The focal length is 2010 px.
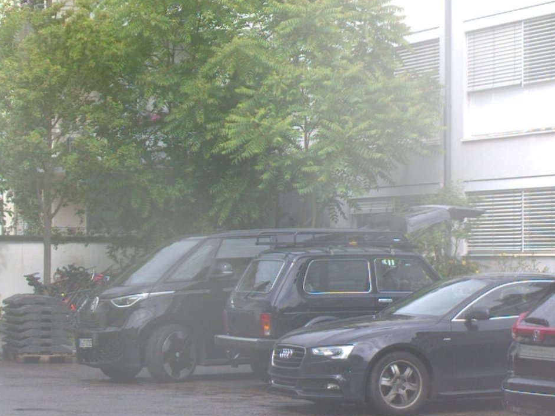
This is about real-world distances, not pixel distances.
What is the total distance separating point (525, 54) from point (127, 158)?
7.65m

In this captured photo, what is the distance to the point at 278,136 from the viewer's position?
117ft

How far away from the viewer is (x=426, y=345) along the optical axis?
19618 millimetres

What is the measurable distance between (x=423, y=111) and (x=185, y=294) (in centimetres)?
1176

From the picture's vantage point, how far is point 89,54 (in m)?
37.0

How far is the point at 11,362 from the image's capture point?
28.6 meters

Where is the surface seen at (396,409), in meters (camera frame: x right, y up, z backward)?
(1.16, -1.94, -19.56)

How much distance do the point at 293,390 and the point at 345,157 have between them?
51.4 feet

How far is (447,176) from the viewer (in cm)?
4025

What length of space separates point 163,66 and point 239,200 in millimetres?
3036

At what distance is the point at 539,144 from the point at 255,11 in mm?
6155

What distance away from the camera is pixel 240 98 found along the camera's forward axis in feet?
124

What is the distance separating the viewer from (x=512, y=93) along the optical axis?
3819 cm

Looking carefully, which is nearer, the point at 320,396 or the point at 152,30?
the point at 320,396

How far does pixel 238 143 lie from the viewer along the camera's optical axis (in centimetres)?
3715

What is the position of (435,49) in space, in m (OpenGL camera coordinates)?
(3.20, 3.21, -41.01)

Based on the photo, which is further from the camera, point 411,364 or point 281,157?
point 281,157

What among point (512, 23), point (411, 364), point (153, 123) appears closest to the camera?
point (411, 364)

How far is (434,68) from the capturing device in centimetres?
3954

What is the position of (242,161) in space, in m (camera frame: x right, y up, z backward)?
(-0.66, 0.87, -38.25)

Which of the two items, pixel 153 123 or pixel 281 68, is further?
pixel 153 123

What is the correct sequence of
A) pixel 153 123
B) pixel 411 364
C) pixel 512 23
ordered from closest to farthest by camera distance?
1. pixel 411 364
2. pixel 512 23
3. pixel 153 123

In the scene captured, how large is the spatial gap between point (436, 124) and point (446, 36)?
5058mm
